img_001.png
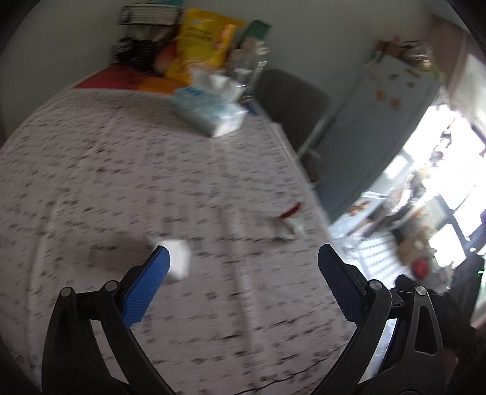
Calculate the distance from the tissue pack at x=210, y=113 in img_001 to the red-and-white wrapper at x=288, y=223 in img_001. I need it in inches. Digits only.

9.8

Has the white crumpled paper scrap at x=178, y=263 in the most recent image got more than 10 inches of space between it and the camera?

no

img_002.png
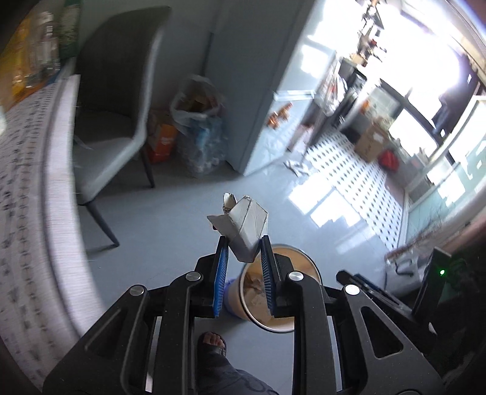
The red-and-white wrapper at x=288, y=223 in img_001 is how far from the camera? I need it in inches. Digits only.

10.8

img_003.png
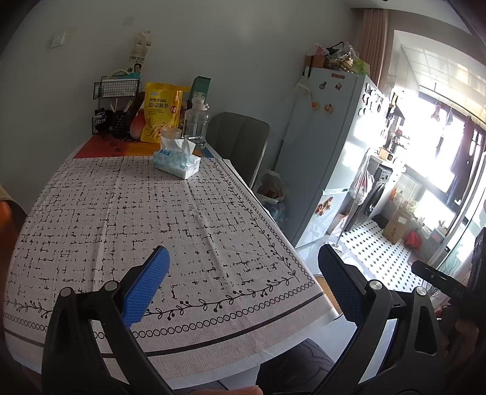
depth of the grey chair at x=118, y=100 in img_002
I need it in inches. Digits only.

21.4

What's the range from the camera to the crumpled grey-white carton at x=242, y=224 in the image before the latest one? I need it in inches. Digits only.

4.5

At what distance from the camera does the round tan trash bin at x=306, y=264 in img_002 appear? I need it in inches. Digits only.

19.3

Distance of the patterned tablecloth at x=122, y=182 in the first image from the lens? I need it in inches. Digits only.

8.0

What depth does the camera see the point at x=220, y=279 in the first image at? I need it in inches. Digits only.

7.1

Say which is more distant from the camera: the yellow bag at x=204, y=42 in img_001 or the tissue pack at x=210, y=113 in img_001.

yellow bag

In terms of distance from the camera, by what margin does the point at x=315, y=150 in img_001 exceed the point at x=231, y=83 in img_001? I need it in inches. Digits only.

38.6

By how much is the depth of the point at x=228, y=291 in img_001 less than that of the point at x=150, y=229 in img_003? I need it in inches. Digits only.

7.1

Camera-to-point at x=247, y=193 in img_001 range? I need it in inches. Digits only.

11.2

